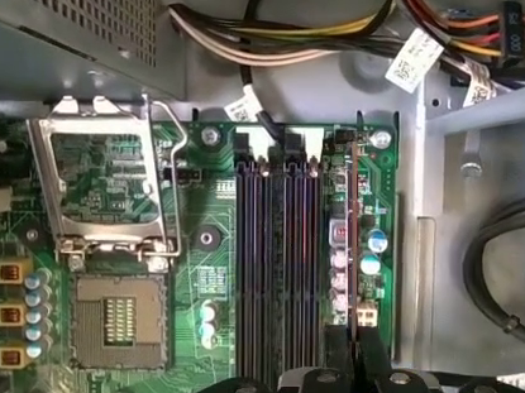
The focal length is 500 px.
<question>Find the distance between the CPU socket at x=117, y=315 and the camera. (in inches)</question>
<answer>8.5</answer>
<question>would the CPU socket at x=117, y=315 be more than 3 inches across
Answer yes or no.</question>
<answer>no</answer>
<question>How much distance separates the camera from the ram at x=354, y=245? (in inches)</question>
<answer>8.2</answer>
